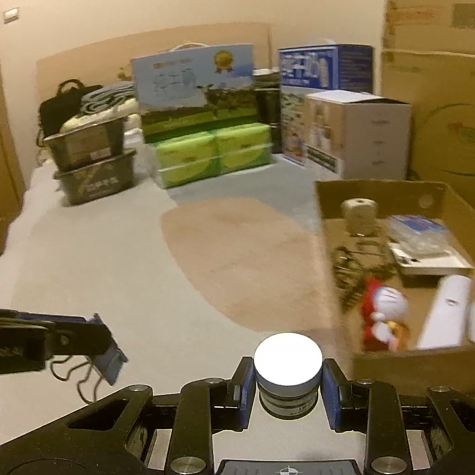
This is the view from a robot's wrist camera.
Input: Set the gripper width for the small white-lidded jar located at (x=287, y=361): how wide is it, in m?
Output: Roughly 0.024m.
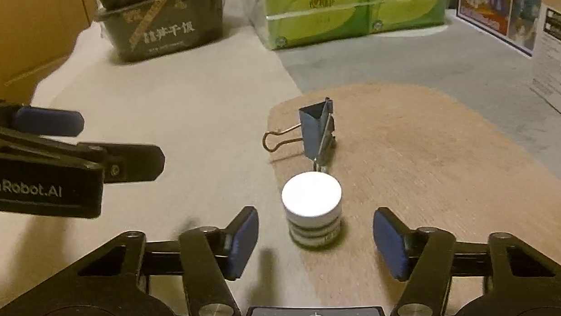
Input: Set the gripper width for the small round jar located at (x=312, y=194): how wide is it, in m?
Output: Roughly 0.028m.
